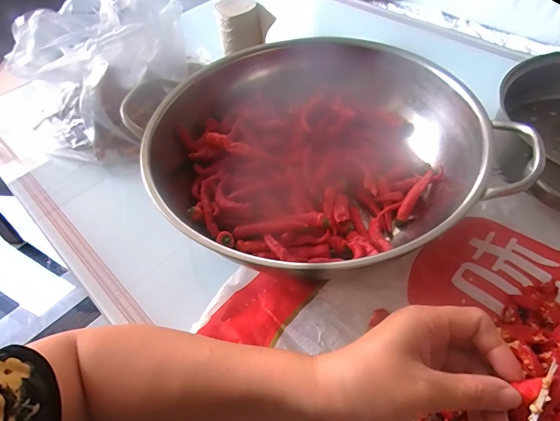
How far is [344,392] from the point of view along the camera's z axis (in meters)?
0.225

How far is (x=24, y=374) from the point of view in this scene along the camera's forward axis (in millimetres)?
248

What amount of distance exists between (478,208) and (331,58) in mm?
280

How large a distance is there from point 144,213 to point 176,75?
25.2 centimetres

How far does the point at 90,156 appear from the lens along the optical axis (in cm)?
53.0

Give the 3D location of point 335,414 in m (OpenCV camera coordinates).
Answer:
(0.035, 0.128, 0.228)

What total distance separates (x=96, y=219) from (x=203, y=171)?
284 mm

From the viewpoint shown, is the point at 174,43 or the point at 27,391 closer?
the point at 27,391

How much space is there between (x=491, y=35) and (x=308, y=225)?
1405 millimetres

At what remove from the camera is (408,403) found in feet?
0.701

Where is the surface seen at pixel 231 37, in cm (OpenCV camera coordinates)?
(-7.3, -26.2, 55.8)

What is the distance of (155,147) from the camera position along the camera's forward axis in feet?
1.529

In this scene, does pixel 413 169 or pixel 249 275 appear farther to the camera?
pixel 413 169

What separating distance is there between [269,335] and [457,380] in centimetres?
16.8

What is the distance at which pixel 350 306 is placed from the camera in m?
0.360

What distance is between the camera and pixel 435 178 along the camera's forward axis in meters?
0.427

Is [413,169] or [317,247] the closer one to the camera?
[317,247]

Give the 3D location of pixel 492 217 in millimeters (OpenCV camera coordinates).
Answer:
(235, 8, 402)

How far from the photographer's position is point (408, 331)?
23.5 cm

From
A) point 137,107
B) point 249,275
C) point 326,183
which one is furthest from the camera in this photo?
point 137,107

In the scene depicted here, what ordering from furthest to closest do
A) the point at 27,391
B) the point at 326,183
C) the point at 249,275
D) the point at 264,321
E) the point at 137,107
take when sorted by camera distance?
1. the point at 137,107
2. the point at 326,183
3. the point at 249,275
4. the point at 264,321
5. the point at 27,391

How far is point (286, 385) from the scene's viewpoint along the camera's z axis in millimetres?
240

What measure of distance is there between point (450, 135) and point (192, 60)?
39.4 centimetres
